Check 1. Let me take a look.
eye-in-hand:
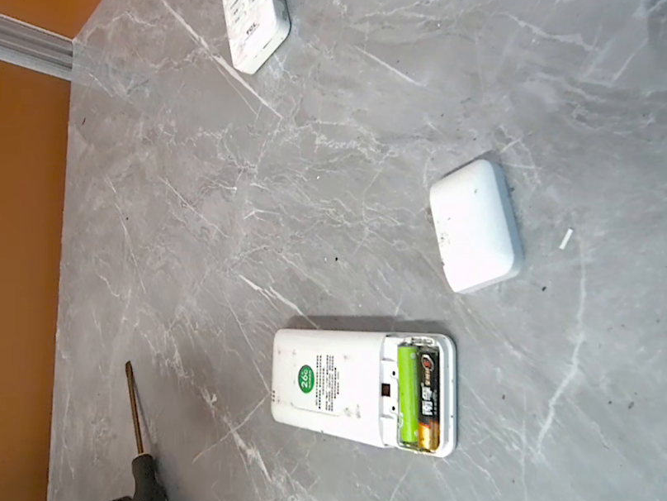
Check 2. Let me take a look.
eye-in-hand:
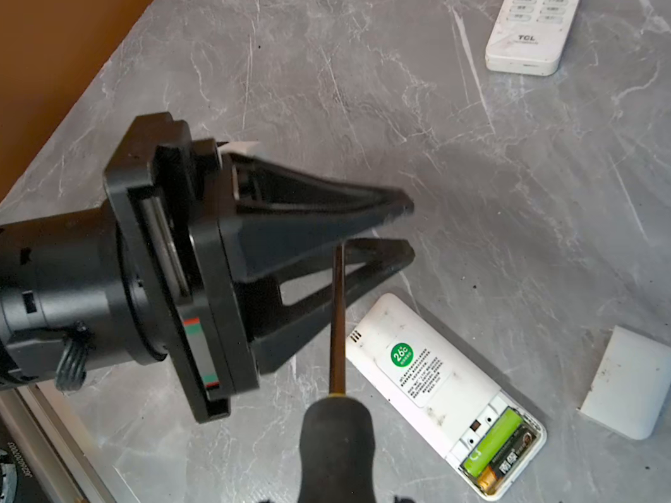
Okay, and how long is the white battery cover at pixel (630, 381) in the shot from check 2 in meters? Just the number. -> 0.053
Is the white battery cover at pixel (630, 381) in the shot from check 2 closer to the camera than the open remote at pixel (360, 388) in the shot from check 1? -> Yes.
